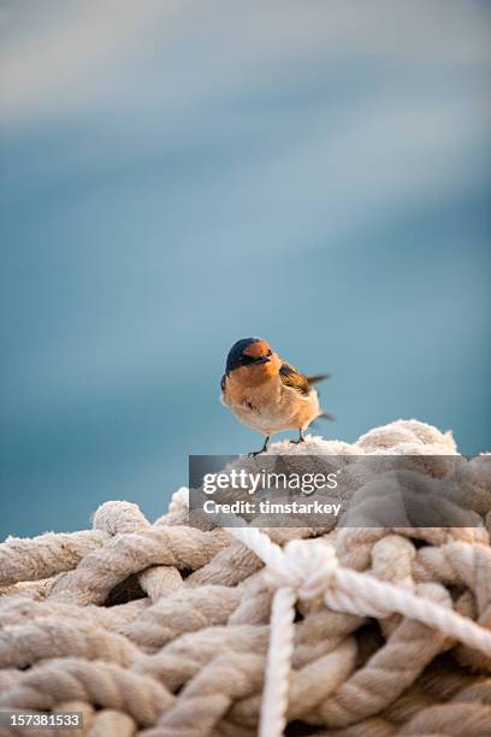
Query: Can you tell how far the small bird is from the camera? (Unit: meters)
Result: Roughly 0.753 m
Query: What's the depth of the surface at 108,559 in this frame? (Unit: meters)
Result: Roughly 0.474 m
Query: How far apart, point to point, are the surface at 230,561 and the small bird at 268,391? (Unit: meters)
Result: Roughly 0.299 m
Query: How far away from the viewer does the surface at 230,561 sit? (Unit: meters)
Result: Roughly 0.460 m
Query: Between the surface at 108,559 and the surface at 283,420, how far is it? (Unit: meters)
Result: Roughly 0.300 m
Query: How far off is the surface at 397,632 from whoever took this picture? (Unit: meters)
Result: Roughly 0.419 m
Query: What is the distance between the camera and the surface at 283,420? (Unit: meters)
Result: Roughly 0.763 m
